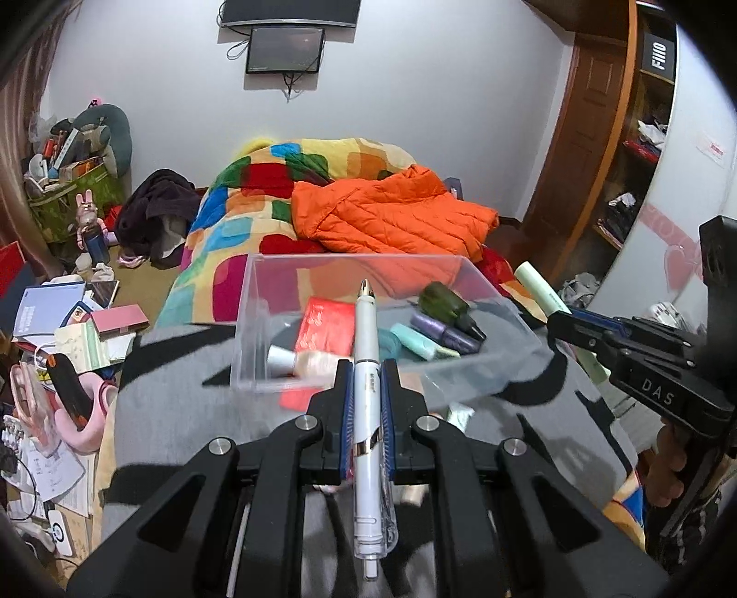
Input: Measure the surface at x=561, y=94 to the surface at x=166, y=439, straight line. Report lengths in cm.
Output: roughly 280.7 cm
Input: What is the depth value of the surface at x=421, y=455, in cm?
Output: 7.0 cm from the camera.
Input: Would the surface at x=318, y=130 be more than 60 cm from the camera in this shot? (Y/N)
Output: Y
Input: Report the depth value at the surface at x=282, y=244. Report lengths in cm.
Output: Looks like 55.9 cm.
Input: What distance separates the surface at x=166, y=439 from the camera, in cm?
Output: I'd say 16.7 cm.
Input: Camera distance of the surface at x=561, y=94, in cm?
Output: Depth: 145.0 cm.
